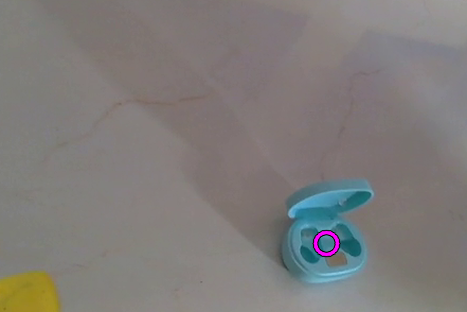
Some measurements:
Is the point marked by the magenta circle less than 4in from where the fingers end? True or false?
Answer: false
